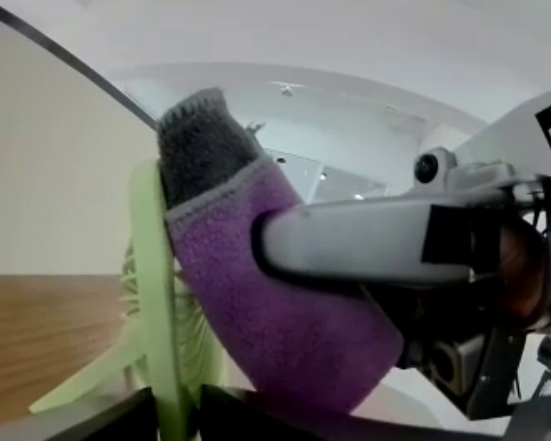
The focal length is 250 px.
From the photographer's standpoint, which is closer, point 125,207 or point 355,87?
point 125,207

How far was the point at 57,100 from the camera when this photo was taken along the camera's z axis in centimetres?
19.5

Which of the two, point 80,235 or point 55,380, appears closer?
point 55,380

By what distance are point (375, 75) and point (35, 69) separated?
2.08 m

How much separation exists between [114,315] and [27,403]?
16.7 cm

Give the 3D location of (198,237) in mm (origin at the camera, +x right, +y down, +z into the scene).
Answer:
(-25, 5, 80)

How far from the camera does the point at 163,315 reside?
0.249 feet

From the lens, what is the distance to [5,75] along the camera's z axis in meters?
0.13

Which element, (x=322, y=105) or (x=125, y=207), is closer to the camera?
(x=125, y=207)

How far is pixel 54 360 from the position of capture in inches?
4.40

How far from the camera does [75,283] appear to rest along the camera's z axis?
0.25 m

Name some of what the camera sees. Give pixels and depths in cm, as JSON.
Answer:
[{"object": "fan", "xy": [170, 330], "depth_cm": 7.7}, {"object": "bunched cloth", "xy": [280, 305], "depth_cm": 8.6}]

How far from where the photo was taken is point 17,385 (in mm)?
73

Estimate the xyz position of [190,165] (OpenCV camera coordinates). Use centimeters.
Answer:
(-2.6, -1.9, 7.9)

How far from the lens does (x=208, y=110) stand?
8.0 centimetres

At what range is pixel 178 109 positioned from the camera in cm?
7.6

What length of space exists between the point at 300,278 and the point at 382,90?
7.451 feet

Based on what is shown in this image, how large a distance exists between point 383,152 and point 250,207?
12.449 ft
